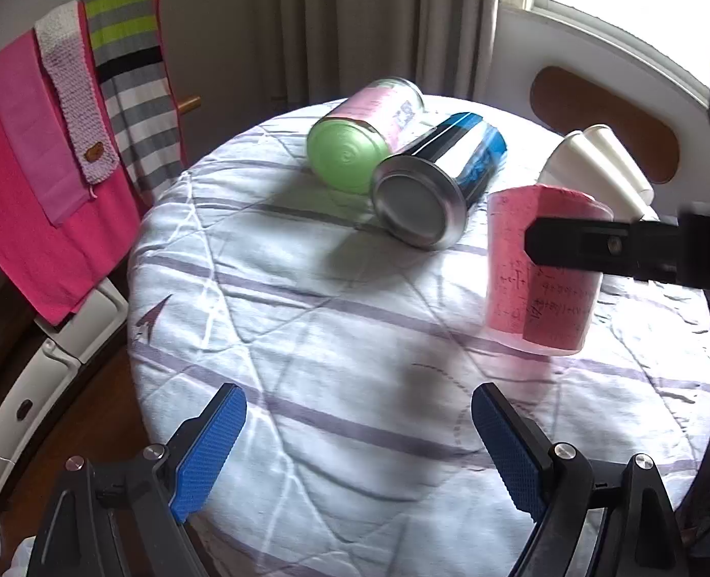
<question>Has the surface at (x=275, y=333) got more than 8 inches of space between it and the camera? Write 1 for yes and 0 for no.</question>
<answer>0</answer>
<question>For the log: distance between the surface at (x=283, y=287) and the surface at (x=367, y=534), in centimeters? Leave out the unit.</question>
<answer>13.2</answer>
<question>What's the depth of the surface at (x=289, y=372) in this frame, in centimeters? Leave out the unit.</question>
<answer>14.1</answer>
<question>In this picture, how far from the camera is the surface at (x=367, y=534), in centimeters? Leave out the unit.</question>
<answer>9.5</answer>
